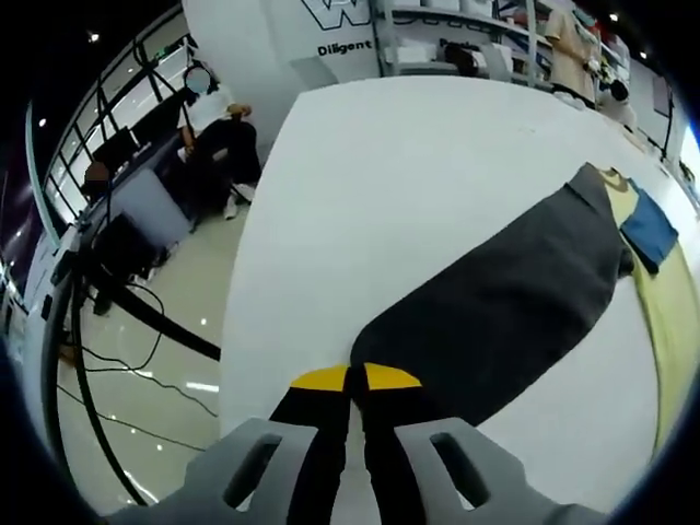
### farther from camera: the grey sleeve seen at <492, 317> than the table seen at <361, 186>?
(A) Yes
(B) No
B

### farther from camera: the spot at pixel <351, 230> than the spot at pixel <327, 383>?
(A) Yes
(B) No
A

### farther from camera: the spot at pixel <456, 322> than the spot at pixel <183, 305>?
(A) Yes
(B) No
B

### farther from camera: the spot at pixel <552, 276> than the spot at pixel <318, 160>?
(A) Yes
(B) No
B

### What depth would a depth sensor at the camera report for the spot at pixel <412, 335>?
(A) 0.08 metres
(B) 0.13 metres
B

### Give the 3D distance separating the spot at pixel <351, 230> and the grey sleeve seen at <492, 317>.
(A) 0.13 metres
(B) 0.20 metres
A

